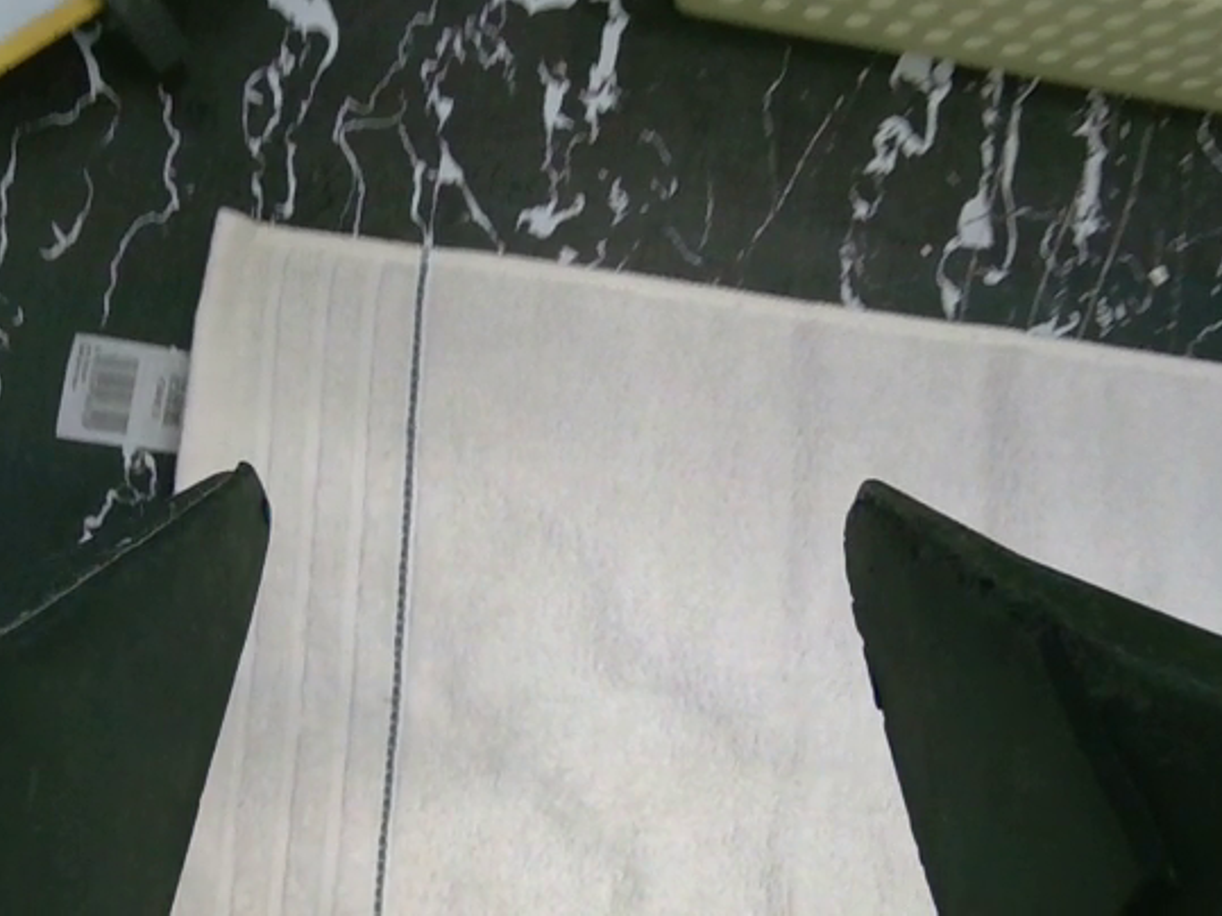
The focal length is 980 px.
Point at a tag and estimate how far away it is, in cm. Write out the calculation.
Pixel: (123, 395)
Opposite edges: (64, 385), (183, 402)
Apparent size = √((183 - 64)² + (402 - 385)²) = 120 px
Real size ≈ 3.4 cm
Depth = focal length × real size / apparent size = 980 × 3.4 / 120 = 27.8 cm
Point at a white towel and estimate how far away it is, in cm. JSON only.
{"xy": [563, 495], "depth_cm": 31.2}
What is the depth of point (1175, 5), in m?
0.291
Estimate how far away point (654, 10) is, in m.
0.332
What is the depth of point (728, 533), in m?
0.323
